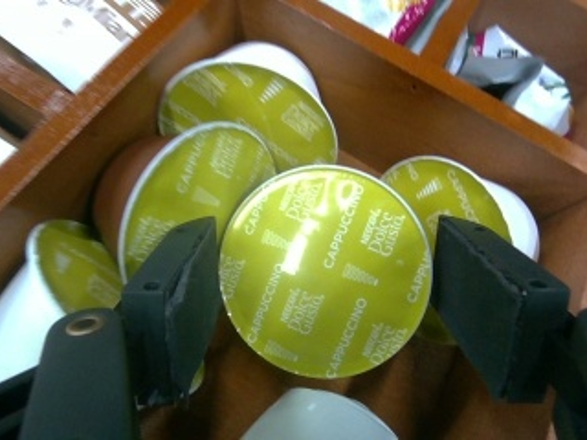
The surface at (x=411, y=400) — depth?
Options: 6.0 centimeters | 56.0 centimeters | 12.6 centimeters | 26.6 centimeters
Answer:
12.6 centimeters
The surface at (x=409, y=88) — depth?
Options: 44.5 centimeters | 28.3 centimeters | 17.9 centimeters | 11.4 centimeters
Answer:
11.4 centimeters
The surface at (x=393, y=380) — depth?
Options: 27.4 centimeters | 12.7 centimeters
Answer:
12.7 centimeters
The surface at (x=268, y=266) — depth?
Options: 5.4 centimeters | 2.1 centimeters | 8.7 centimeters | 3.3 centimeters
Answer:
8.7 centimeters
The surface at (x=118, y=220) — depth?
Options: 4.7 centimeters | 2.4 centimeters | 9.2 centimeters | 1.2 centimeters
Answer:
9.2 centimeters
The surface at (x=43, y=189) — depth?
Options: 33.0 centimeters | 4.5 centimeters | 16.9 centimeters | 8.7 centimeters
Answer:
8.7 centimeters
